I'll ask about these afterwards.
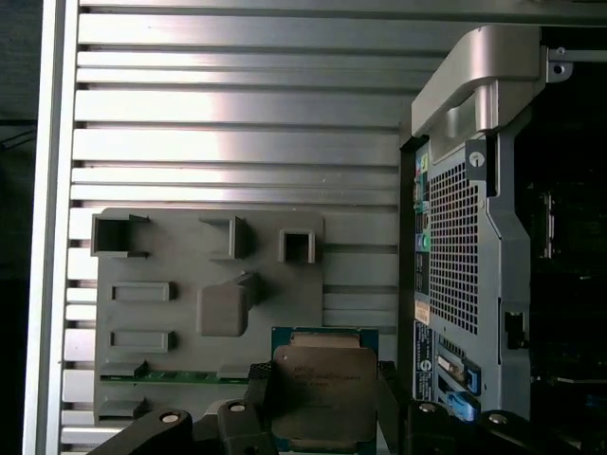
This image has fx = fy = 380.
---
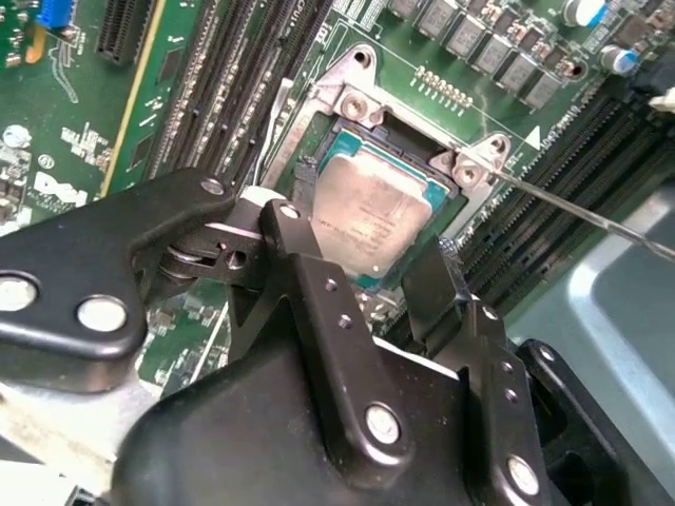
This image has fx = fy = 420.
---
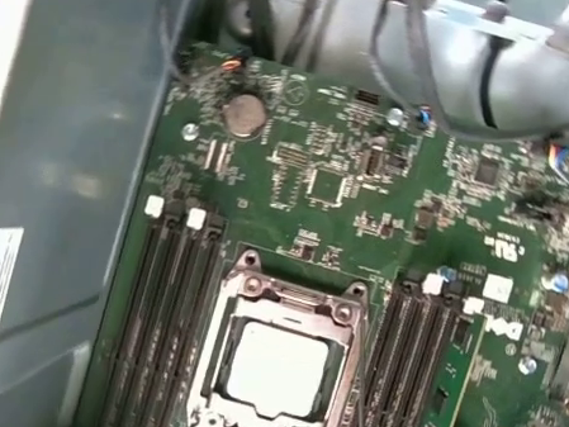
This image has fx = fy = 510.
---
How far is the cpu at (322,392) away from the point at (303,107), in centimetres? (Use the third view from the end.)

Somewhere around 29.4 cm.

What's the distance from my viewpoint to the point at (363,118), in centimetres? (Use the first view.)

I'd estimate 37.7 cm.

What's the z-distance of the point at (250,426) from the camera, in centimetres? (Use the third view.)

Somewhere near 23.9 cm.

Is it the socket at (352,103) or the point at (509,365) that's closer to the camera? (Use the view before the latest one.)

The point at (509,365), it seems.

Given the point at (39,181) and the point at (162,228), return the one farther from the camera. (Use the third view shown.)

The point at (162,228) is the farther one.

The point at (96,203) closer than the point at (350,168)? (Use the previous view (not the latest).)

yes

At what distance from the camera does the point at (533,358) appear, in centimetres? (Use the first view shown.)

Looks like 31.9 cm.

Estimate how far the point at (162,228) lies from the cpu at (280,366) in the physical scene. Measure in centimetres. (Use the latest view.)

Best guess: 8.9 cm.

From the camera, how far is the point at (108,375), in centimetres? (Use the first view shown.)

That's 33.7 cm.

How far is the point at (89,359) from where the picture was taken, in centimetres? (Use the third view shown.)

Depth: 24.5 cm.

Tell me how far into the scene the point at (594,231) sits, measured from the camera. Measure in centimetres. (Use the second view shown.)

Roughly 16.3 cm from the viewpoint.

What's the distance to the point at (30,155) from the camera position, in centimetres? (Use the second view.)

Maybe 15.2 cm.

